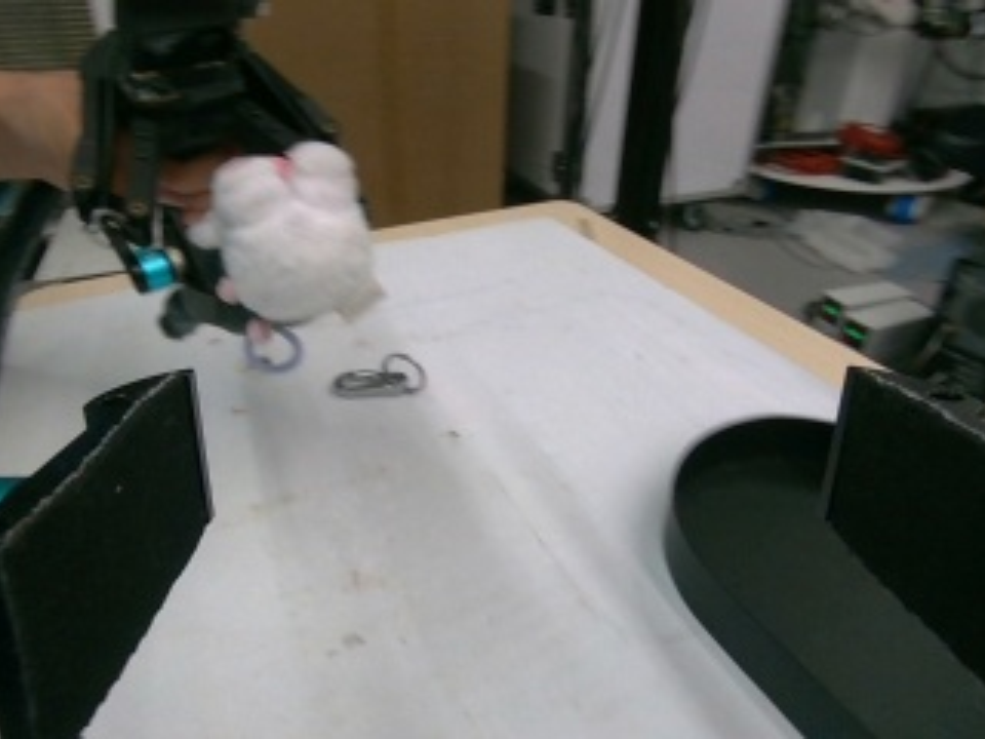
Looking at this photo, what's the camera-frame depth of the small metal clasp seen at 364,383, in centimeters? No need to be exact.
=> It's roughly 44 centimeters from the lens.
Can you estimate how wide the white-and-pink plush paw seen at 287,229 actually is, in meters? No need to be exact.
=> It's about 0.05 meters across.
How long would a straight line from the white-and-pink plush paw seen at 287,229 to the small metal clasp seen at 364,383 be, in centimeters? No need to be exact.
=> approx 24 centimeters
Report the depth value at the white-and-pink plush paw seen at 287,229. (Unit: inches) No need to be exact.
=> The camera is 8 inches from the white-and-pink plush paw seen at 287,229.
